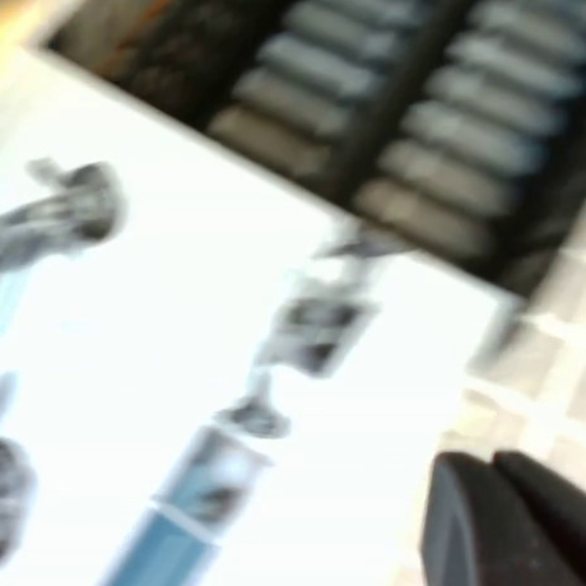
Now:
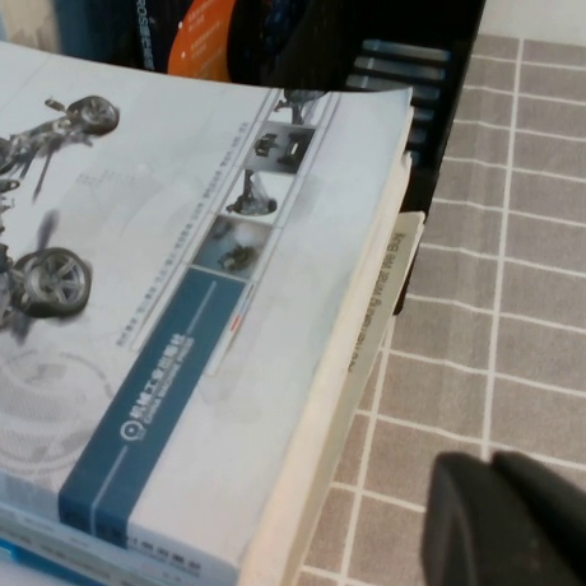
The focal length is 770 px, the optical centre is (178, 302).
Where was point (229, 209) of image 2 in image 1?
[226, 417]
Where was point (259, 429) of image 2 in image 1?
out of view
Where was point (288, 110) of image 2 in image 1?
[339, 263]
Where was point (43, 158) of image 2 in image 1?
[14, 271]
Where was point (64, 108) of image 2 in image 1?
[51, 184]
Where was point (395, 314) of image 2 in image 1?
hidden
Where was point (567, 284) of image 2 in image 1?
out of view
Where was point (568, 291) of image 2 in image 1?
out of view
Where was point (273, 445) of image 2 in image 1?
out of view
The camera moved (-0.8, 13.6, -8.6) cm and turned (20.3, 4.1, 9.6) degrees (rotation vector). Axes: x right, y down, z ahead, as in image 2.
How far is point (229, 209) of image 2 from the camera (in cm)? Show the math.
In image 1: (226, 417)
Lens distortion: small
With the camera's turn undone = (226, 417) rotated by (-20.3, -4.1, -9.6) degrees = (219, 716)
Parallax in y = 716 − 209 = 507 px
Pixels from centre = 716 − 302 = 414 px
Depth = (focal length × move down − pixels from centre × move ahead) ÷ parallax = (770 × 13.6 − 414 × (-8.6)) ÷ 507 = (10472 − (-3560.4)) ÷ 507 = 14032.4 ÷ 507 = 27.7 cm
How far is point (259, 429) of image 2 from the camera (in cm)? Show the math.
In image 1: out of view, so can't triangulate
Depth ≈ 22.1 cm
